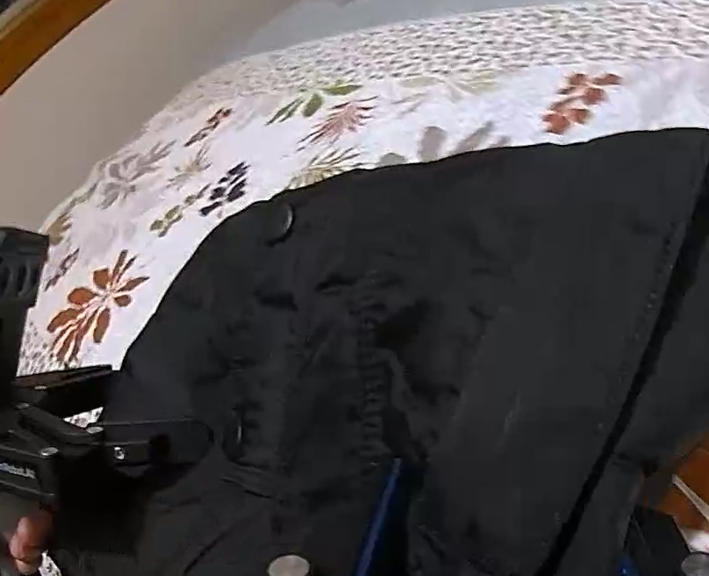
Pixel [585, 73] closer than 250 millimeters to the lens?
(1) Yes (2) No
2
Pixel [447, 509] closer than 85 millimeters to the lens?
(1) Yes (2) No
2
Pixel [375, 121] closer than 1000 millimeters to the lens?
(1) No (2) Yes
2
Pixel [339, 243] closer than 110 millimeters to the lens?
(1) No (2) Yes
1
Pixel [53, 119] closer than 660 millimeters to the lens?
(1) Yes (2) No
2
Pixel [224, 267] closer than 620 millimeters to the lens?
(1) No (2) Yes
2
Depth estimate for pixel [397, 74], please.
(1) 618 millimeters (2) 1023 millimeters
1
